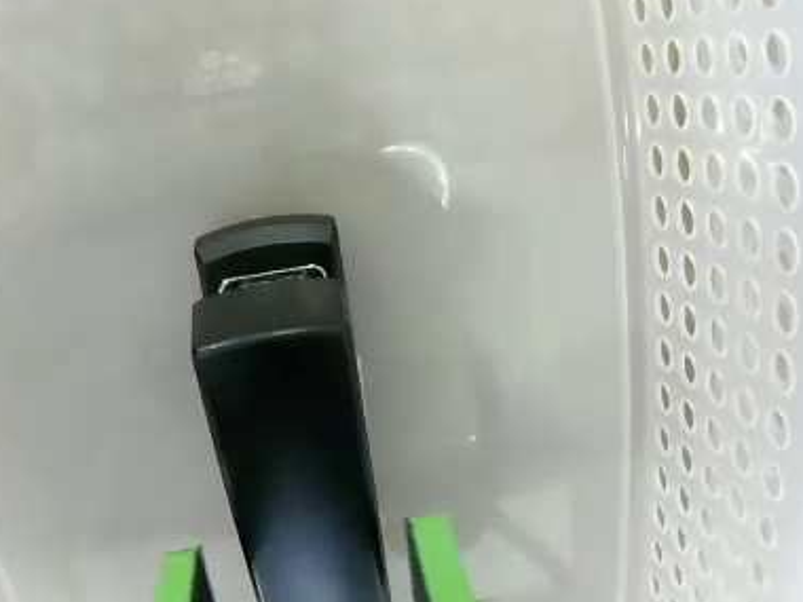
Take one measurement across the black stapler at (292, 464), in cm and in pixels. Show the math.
Physical size ≈ 2.7 cm
Endpoints: (222, 475), (368, 454)
Size in the image = √((368 − 222)² + (475 − 454)²) = 148 px
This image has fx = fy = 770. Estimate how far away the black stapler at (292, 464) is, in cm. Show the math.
Depth = focal length × physical size / size in the image = 770 × 2.7 / 148 = 14.0 cm
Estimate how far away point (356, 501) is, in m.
0.143
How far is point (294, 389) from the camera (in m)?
0.131
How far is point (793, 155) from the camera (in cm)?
11.3
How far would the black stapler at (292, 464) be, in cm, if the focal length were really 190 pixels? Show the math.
Depth = focal length × physical size / size in the image = 190 × 2.7 / 148 = 3.5 cm
